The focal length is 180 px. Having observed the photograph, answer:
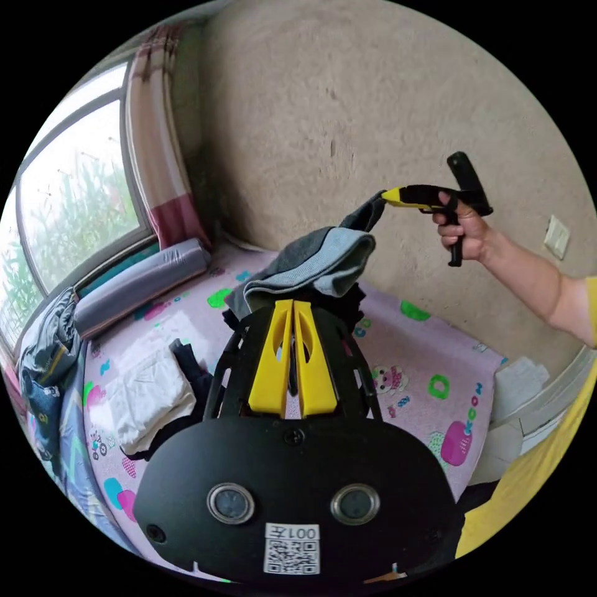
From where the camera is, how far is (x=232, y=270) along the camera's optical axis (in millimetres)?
1049

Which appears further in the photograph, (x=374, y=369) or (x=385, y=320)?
(x=385, y=320)

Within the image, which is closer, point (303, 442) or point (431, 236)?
point (303, 442)

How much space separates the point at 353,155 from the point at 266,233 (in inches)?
28.16

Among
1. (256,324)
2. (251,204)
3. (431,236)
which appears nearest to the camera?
(256,324)

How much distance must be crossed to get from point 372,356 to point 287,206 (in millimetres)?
777

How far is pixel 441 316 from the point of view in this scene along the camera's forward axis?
549mm

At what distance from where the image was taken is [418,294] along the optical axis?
0.58m

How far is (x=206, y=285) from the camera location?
965 mm

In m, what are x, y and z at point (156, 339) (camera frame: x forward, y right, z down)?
(0.683, -0.718, 0.181)

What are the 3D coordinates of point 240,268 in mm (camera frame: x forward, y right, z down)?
(1052, -379, -218)

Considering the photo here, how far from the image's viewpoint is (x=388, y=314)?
2.236 feet

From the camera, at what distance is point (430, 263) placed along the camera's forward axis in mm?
486

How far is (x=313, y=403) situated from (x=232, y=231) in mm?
1534

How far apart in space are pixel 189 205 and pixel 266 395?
1.44 metres

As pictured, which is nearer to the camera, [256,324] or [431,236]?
[256,324]

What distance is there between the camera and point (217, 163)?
37.43 inches

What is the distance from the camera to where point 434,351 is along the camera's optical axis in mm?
527

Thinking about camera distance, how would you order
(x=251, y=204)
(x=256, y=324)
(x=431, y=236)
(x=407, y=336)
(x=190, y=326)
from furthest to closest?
(x=251, y=204) > (x=190, y=326) > (x=407, y=336) > (x=431, y=236) > (x=256, y=324)

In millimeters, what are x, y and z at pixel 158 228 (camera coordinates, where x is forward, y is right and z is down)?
(931, -1010, -533)

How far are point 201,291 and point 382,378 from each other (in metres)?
1.00

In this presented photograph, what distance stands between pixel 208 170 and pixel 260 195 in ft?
2.47

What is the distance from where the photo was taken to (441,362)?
49.1 centimetres
